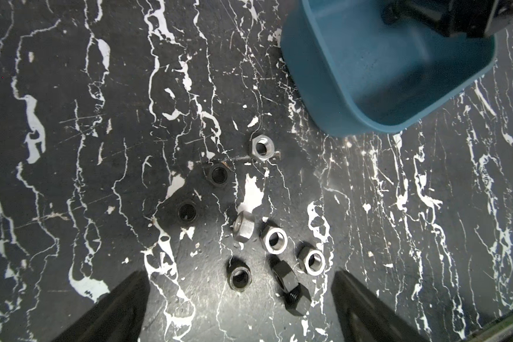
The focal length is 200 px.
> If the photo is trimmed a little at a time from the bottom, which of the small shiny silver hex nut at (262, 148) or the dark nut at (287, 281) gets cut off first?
the dark nut
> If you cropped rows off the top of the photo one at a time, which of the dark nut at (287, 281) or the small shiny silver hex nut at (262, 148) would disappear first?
the small shiny silver hex nut
